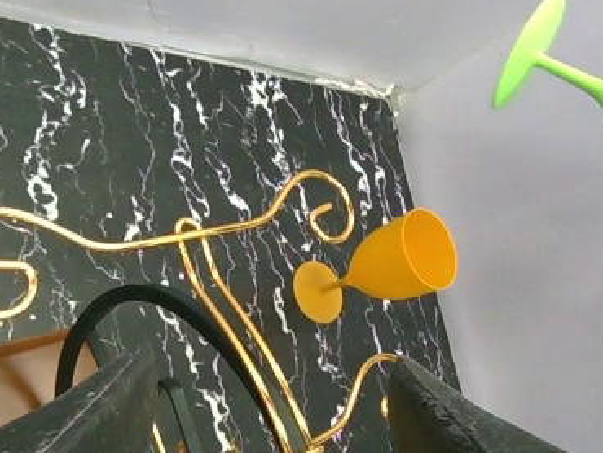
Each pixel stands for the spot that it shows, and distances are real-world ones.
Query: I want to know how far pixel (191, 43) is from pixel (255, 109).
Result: 10.5cm.
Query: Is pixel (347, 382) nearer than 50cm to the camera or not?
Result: No.
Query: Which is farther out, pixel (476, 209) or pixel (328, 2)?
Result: Pixel (476, 209).
